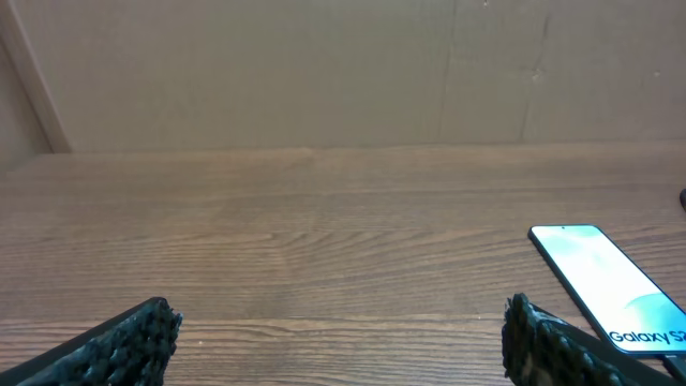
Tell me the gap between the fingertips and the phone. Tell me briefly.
The phone is 31.0 centimeters away.
